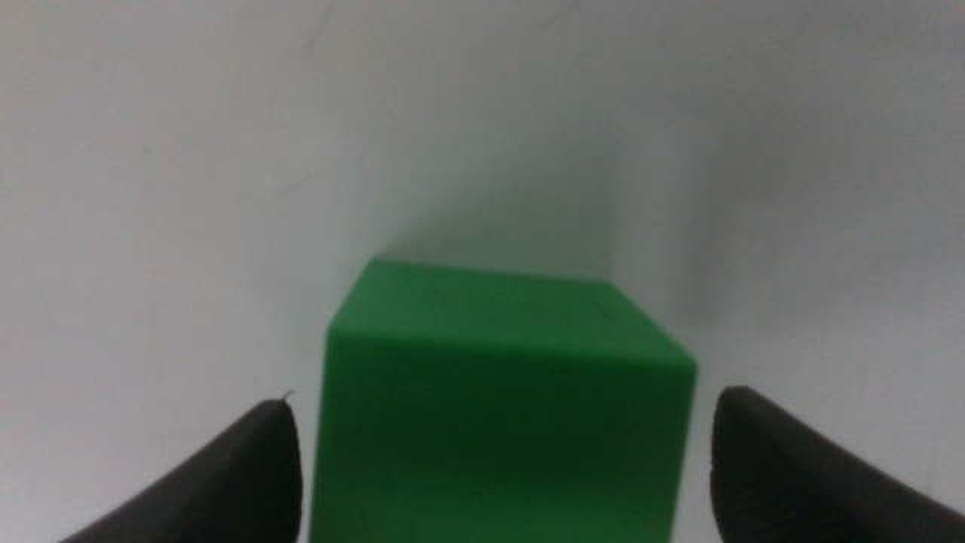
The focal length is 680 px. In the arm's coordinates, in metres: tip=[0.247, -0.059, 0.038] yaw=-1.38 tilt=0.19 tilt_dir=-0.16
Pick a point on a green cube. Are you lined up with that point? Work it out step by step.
Green cube: at (505, 408)
Spot straight below the gripper: (511, 439)
Gap right in the picture: about -0.002 m
Gap up in the picture: about 0.013 m
Picture right, in the arm's axes = (cos(yaw), sin(yaw)) = (cos(-1.38), sin(-1.38)) = (0.190, -0.982)
Picture up, in the arm's axes = (-sin(yaw), cos(yaw)) = (0.982, 0.190)
Move = gap right * picture right + gap up * picture up = -0.002 * (0.190, -0.982) + 0.013 * (0.982, 0.190) = (0.012, 0.004) m
Target = tip + move = (0.247, -0.059) + (0.012, 0.004) = (0.259, -0.055) m
Length of the move = sqrt(0.012^2 + 0.004^2) = 0.013 m
Lined up (within 0.02 m)? 0.013 < 0.02, so yes
